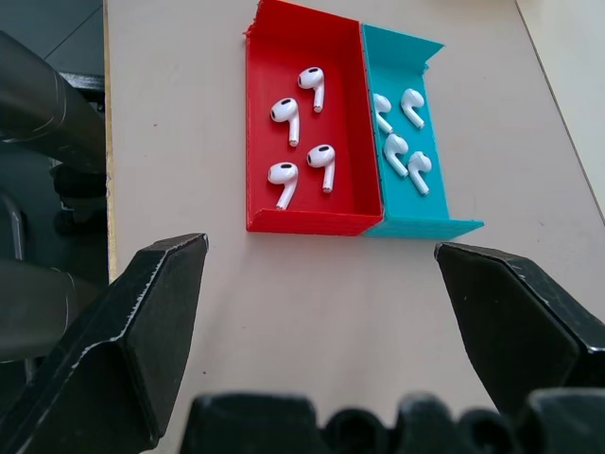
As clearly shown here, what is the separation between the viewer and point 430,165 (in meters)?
0.265

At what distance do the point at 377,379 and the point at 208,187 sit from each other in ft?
0.480

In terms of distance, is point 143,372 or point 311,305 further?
point 311,305

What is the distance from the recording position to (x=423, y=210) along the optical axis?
10.22 inches

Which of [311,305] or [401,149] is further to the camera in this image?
[401,149]

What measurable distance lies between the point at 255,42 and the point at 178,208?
136 millimetres

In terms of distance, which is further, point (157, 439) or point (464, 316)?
point (464, 316)

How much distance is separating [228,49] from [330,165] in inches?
4.36

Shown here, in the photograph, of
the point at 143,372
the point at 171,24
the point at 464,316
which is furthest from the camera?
the point at 171,24

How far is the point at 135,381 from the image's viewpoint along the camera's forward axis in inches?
2.36

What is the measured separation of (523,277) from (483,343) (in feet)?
0.069

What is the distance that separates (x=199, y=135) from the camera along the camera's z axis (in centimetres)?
22.9

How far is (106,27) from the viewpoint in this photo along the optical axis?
0.778 ft

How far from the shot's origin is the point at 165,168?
21.5 cm

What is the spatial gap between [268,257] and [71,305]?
0.273 metres

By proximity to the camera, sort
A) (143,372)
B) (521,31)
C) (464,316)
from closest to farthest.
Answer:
(143,372)
(464,316)
(521,31)

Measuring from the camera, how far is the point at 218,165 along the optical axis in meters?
0.226

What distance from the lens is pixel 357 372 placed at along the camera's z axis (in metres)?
0.207

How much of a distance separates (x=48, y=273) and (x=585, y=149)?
53.0 cm

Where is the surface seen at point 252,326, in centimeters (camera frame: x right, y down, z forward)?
(-2.4, 5.4, 19.9)

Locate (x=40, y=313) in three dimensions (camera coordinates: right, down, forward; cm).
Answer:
(-23.3, 7.9, 33.4)

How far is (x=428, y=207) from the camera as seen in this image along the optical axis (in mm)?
261

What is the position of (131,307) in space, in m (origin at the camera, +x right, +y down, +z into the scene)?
(-0.027, 0.013, 0.061)
